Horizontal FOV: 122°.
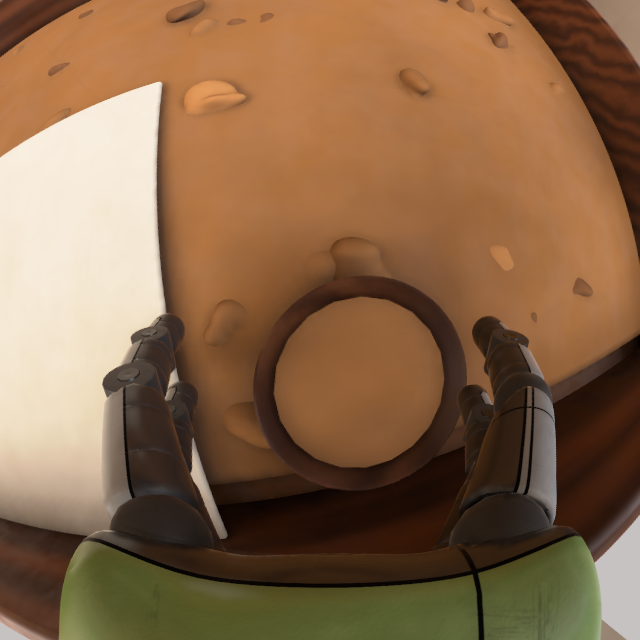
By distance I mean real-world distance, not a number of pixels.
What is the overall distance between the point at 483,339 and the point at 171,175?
20.4 centimetres

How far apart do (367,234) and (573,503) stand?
8.36 inches

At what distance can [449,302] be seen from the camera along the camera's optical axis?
18.7 cm

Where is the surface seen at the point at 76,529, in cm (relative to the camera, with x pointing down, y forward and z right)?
(16.2, 13.5, -18.8)

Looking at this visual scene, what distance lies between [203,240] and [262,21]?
226 mm

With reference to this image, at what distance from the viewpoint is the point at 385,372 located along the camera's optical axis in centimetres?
16.3

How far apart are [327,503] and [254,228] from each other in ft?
0.636

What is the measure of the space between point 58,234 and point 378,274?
0.220 meters

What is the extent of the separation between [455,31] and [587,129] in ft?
0.690

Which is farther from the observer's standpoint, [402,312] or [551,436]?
[402,312]

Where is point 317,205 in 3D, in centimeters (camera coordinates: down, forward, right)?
(-7.1, 17.7, -0.2)

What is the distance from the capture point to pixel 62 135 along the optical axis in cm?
14.5

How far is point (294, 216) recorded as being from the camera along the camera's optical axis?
6.92 inches

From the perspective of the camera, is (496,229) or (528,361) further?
(496,229)

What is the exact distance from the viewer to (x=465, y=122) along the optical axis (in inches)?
7.57

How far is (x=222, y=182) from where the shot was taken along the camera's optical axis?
171 millimetres

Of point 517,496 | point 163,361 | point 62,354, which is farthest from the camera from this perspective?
point 62,354

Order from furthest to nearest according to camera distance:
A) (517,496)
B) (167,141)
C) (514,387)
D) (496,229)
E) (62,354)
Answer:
(496,229) → (167,141) → (62,354) → (514,387) → (517,496)

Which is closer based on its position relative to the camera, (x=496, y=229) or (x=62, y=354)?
(x=62, y=354)

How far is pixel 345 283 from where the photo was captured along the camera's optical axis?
15.1 centimetres

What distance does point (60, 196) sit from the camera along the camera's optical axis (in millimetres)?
146

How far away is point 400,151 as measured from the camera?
18.5 centimetres

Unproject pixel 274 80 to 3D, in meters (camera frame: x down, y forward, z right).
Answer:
(-0.182, 0.175, -0.034)
